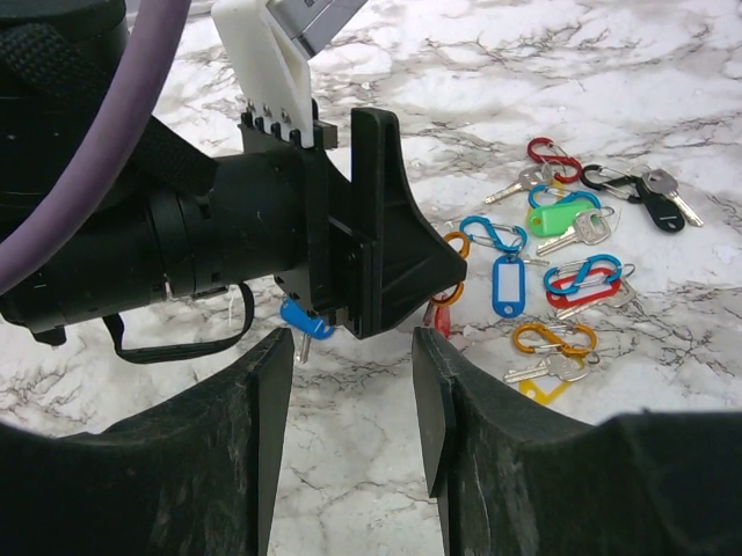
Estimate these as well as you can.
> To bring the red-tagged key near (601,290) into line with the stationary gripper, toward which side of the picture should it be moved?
Left.
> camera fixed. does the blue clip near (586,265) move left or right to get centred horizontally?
Left.
